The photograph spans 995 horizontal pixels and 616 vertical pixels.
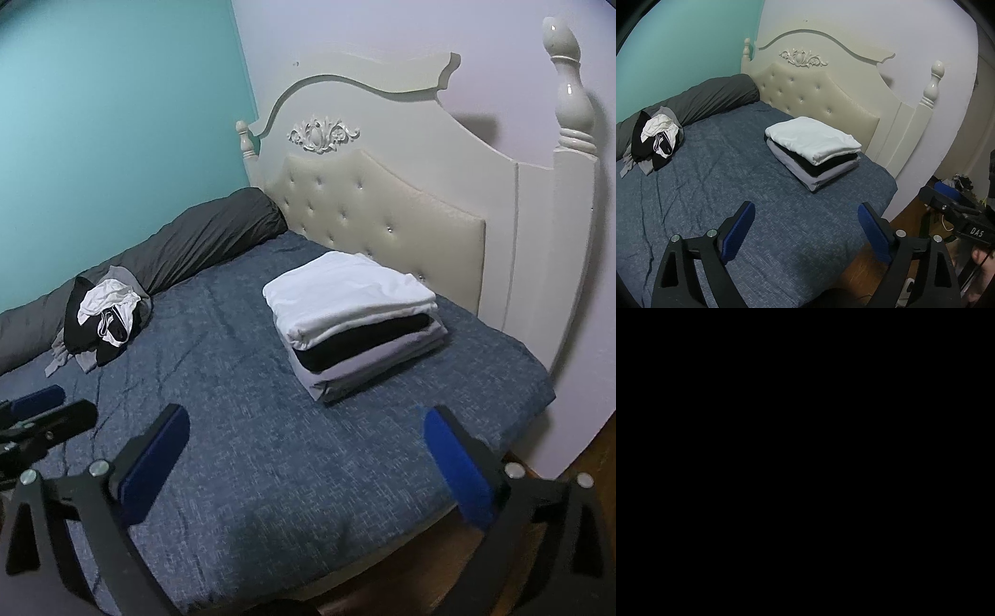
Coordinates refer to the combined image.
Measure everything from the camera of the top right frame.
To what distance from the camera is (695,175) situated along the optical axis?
0.470 meters

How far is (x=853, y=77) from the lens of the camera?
553 mm

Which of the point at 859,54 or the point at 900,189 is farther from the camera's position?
the point at 900,189

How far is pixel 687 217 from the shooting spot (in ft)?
1.107

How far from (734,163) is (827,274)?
53.9cm

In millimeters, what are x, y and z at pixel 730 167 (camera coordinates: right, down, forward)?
(-313, 27, 545)

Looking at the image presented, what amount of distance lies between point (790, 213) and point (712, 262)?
1.356ft

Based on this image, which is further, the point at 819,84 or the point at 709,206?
the point at 819,84

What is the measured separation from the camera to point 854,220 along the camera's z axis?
42.9 cm

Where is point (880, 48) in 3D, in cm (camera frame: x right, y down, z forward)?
(30.1, -45.0, 39.6)

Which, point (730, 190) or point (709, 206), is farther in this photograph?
point (730, 190)

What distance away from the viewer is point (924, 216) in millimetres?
1069

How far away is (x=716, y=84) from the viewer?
2.559 ft

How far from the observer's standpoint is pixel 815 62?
62.6cm

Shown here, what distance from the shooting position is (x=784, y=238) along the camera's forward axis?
0.375m

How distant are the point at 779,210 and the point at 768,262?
17.9 cm

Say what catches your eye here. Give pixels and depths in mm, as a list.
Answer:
- headboard (817, 95): 696 mm

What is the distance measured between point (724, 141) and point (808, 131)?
17.43 inches
